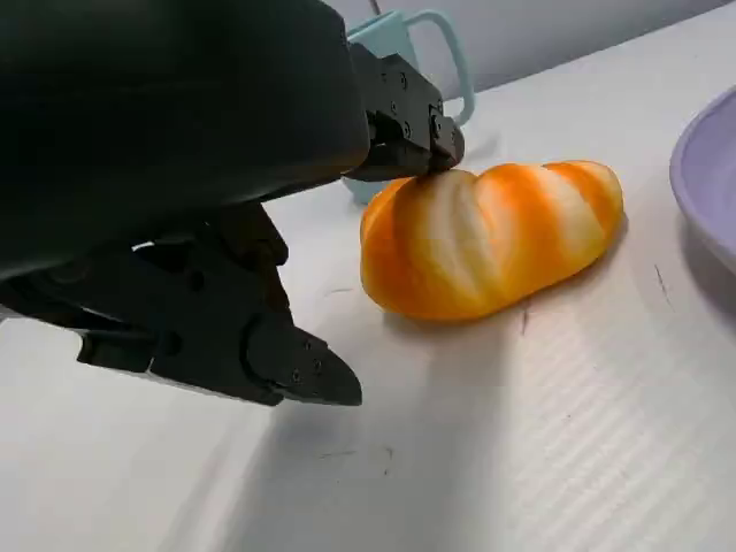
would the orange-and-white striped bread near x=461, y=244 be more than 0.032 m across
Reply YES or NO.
YES.

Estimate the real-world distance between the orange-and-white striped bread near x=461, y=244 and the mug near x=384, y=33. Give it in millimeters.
151 mm.

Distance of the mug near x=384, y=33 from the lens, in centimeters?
24.3 cm.

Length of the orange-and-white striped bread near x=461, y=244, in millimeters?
93 mm.

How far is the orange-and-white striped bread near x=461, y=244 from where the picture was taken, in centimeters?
15.5 cm.

